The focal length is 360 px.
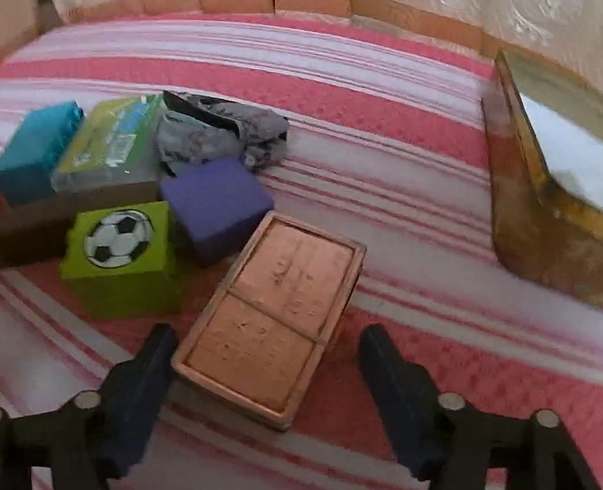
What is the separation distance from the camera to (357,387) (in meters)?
0.118

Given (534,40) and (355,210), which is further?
(534,40)

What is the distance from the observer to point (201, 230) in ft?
0.434

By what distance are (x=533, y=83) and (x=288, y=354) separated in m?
0.303

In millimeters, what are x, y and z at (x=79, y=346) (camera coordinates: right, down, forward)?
(-87, 41, 116)

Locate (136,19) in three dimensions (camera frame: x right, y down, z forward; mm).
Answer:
(-221, -313, 377)

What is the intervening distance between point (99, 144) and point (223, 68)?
0.495 feet

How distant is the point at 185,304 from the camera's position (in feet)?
0.436

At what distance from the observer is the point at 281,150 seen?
0.183 metres

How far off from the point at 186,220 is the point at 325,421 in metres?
0.092

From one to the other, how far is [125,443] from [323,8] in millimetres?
427

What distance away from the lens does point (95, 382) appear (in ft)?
0.356

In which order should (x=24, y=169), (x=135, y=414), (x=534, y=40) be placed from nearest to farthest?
(x=135, y=414) → (x=24, y=169) → (x=534, y=40)

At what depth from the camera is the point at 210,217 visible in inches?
5.37

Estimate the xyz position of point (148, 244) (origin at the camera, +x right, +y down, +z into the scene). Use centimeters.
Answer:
(-5.2, 0.0, 11.2)

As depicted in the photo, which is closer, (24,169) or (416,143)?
(24,169)

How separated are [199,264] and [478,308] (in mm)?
122

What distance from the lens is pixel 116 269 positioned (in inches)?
4.14

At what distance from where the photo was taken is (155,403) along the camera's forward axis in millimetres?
87

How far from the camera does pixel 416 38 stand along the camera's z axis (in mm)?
343

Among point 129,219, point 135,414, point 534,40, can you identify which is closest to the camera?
point 135,414

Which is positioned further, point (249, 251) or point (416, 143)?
point (416, 143)

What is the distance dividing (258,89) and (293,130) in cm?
6.0
